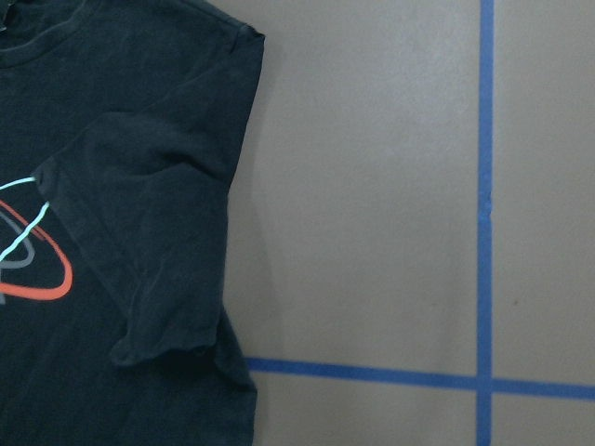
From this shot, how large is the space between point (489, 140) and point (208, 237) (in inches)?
8.63

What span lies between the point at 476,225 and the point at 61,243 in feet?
1.034

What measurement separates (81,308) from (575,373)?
35.5 centimetres

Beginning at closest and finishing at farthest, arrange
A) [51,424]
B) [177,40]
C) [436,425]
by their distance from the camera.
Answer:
1. [436,425]
2. [51,424]
3. [177,40]

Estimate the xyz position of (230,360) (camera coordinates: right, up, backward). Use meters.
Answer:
(-0.049, -0.100, -0.308)

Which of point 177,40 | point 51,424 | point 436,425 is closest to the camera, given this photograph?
point 436,425

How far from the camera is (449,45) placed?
330 mm

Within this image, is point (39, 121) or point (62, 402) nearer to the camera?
point (62, 402)

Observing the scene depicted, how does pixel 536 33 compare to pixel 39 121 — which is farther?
pixel 39 121

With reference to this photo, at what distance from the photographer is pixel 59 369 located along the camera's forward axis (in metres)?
0.320

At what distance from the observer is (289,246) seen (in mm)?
320

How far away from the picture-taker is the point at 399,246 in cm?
31.1

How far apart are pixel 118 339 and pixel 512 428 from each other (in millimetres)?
283

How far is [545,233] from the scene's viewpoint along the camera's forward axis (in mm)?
301

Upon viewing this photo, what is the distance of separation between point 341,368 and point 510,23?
11.32 inches

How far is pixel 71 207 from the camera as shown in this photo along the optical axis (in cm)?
34.1

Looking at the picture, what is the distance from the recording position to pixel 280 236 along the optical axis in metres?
0.322

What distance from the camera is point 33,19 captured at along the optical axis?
0.375 m

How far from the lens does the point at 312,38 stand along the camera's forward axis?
1.129ft

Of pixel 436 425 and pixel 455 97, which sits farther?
pixel 455 97

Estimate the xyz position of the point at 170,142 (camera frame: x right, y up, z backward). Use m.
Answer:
(-0.102, 0.063, -0.342)

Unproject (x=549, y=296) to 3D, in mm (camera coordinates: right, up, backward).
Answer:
(172, -52, -294)

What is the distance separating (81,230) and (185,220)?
0.086 meters
